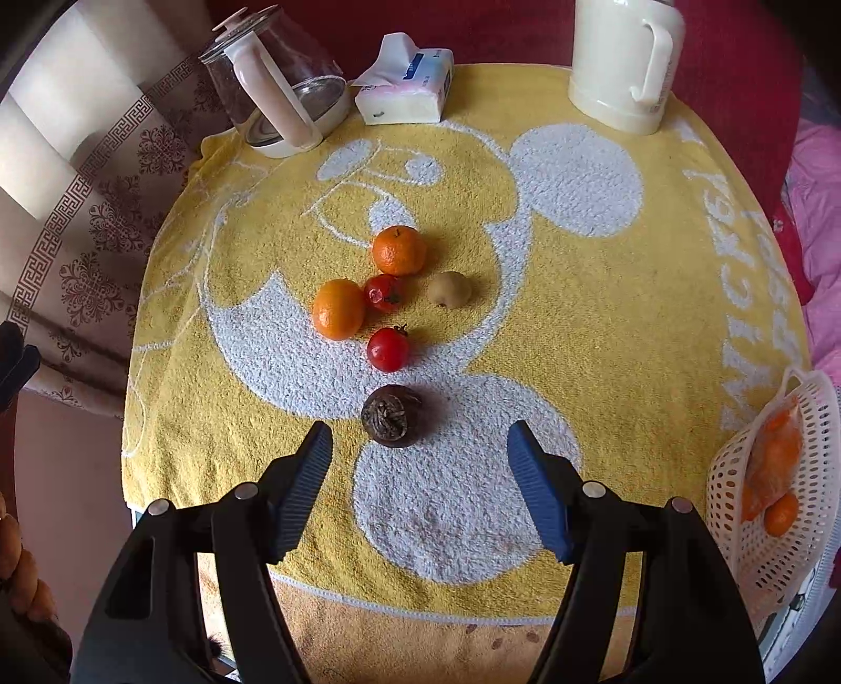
(1) Ranking the objects by how close they appear to the image's bottom edge, closest first, does the dark brown fruit at 391,415 rank above the kiwi at 450,290?
Solution: Yes
(2) Would a gripper starting at the right edge of the image have more or less risk of hitting the yellow towel at 604,327 than one at the left edge?
Solution: More
